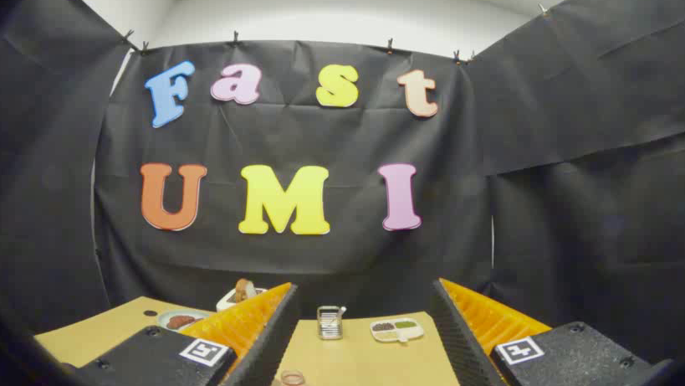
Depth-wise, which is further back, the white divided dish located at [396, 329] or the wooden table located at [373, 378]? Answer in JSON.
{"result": "white divided dish"}

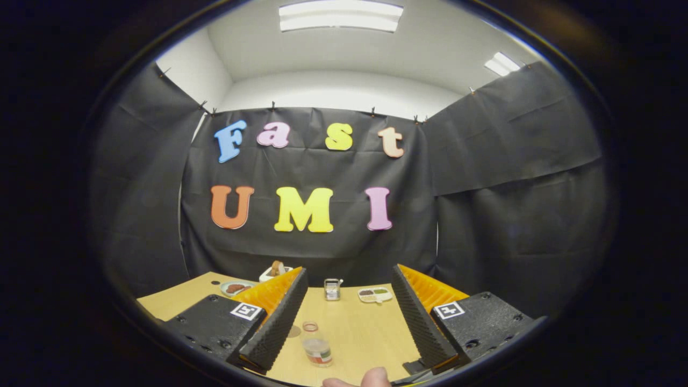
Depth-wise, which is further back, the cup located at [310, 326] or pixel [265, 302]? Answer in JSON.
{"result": "cup located at [310, 326]"}

